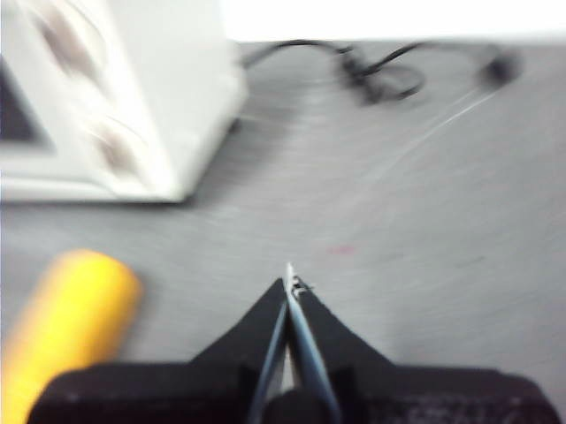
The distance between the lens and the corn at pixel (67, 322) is 0.238 metres.
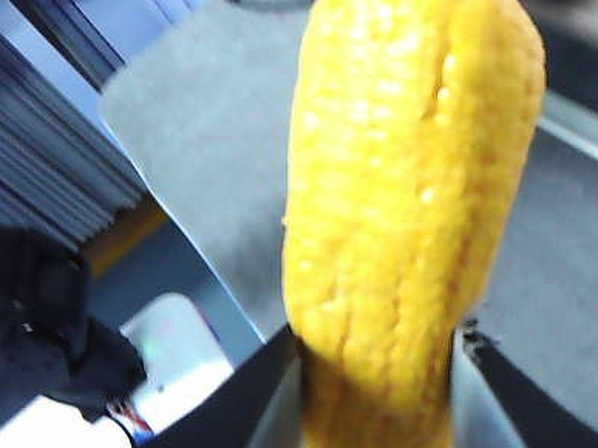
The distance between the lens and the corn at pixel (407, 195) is 0.109 metres.
